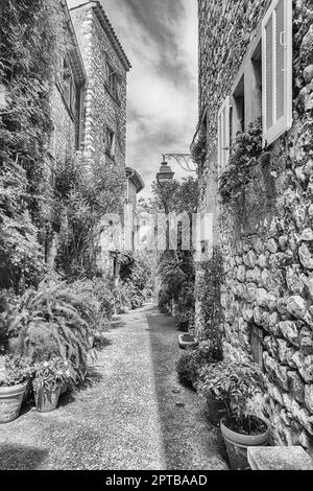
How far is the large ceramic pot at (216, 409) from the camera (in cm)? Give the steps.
Edges: (212, 395), (215, 426)
Physical size ≈ 33.8 cm
Apparent size = sqrt((215 - 212)^2 + (426 - 395)^2) = 31 px
Focal length ≈ 300 px
Distance from the camera = focal length * physical size / apparent size = 300 * 33.8 / 31 = 327.1 cm
